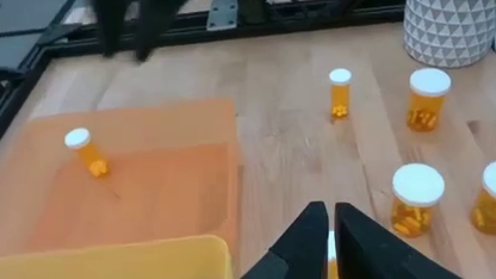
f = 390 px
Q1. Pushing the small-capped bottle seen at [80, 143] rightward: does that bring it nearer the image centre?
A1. yes

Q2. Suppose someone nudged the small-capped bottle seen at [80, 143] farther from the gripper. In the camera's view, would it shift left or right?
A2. left

